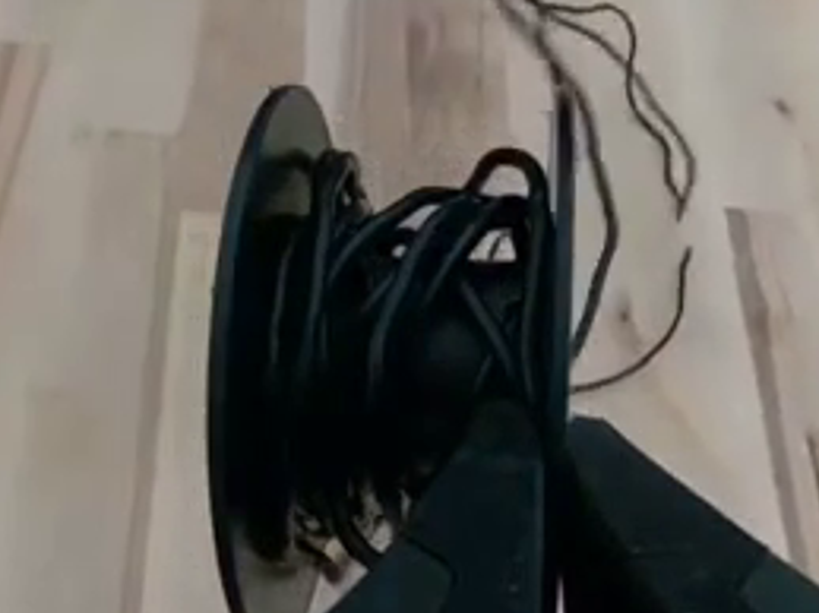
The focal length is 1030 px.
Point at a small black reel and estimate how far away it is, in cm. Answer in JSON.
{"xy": [390, 327], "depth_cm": 12.3}
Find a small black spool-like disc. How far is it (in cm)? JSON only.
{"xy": [270, 573], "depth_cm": 12.1}
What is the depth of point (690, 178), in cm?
43.7
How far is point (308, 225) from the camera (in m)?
0.129
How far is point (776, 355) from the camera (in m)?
0.401
